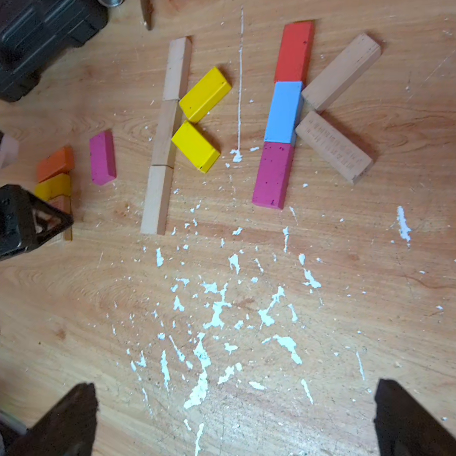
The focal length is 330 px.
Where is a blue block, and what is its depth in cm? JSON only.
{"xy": [285, 105], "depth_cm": 33.6}
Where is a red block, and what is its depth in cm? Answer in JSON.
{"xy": [298, 33], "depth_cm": 34.4}
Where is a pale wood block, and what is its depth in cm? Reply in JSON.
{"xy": [354, 60], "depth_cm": 31.4}
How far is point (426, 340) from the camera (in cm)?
26.3
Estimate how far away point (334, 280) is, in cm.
30.1
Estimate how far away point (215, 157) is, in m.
0.371
